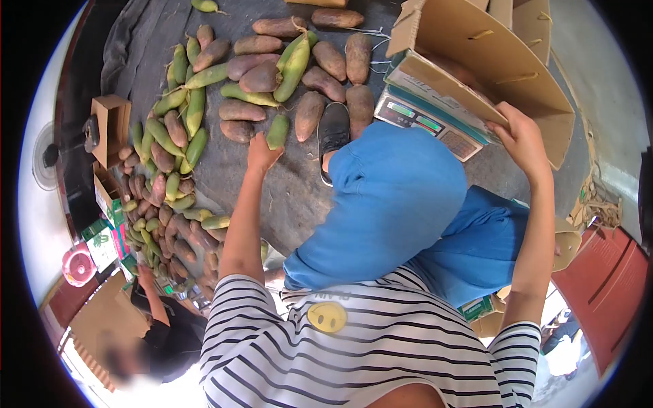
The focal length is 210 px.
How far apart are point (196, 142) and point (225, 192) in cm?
22.6

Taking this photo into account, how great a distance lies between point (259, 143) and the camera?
462 millimetres

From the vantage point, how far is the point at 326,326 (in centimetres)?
20.4

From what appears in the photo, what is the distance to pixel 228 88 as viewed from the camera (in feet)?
1.785

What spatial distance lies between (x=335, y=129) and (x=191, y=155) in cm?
54.5

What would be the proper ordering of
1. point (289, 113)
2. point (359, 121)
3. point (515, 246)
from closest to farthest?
point (515, 246), point (359, 121), point (289, 113)

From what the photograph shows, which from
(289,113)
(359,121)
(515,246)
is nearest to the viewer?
(515,246)

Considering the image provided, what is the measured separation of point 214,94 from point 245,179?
45.2cm

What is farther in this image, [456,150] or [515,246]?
[456,150]

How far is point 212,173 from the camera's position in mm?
692

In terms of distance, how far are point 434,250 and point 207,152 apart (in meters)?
0.803

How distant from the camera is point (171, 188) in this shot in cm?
64.2

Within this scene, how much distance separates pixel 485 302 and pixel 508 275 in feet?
1.369

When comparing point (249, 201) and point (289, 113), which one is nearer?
point (249, 201)

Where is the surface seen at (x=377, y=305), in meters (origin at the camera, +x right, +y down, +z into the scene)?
(0.048, 0.131, 0.233)

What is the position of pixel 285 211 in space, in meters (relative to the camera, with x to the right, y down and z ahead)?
(-0.186, 0.042, 0.727)

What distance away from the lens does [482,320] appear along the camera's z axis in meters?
0.670

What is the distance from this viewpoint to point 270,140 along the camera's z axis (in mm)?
576

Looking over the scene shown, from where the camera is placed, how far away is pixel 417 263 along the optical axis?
0.415 meters

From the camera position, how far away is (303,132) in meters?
0.559

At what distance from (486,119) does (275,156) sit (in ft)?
1.461

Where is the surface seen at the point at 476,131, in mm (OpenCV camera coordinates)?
(374, -184, 458)

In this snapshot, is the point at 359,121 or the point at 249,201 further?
the point at 359,121
